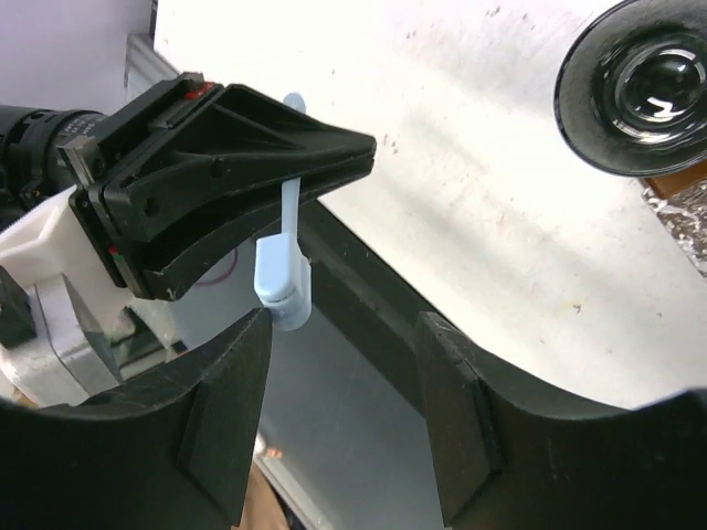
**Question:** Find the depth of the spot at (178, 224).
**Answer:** 191 millimetres

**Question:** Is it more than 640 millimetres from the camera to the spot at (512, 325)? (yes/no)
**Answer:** no

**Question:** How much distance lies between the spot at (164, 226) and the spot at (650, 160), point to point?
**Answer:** 235 millimetres

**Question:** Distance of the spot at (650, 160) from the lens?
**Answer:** 220 millimetres

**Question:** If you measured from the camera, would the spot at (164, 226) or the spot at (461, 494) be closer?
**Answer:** the spot at (461, 494)

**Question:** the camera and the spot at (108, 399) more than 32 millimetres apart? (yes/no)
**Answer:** yes

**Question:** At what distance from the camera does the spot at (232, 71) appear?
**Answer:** 574 millimetres

